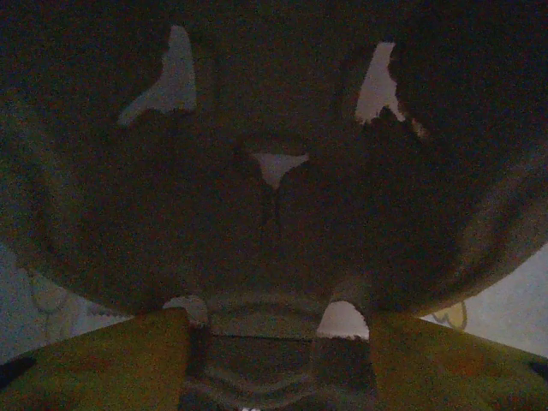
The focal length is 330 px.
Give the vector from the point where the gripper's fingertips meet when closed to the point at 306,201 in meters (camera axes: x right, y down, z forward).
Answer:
(0.007, -0.035, -0.006)

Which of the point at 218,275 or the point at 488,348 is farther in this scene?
the point at 218,275

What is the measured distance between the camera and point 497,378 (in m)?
0.06

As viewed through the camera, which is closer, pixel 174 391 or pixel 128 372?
pixel 128 372

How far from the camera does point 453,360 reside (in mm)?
71

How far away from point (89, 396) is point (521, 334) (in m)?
0.16

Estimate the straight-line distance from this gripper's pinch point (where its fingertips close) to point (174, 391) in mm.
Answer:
31

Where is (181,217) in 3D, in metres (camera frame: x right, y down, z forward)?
(-0.024, 0.003, 0.086)

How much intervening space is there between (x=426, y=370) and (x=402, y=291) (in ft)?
0.10

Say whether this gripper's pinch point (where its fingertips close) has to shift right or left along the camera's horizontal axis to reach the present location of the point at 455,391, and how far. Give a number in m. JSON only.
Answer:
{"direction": "right", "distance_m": 0.029}

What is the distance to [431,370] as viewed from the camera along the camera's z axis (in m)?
0.06

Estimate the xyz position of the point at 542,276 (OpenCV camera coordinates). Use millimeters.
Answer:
(105, 28, 129)

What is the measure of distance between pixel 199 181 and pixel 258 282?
0.101 ft

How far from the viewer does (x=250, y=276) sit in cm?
9.0

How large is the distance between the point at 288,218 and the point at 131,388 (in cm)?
5.0

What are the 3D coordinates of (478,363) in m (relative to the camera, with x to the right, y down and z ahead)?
(0.042, 0.033, 0.068)

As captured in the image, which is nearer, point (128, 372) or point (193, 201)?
point (128, 372)

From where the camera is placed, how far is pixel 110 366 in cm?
6.3

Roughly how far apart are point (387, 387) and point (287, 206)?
0.167 feet

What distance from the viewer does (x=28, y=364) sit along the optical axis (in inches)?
2.49

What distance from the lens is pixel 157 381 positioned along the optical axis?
72mm

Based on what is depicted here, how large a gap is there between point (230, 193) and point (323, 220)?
2.5cm

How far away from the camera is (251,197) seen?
0.282 feet

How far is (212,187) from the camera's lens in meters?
0.09
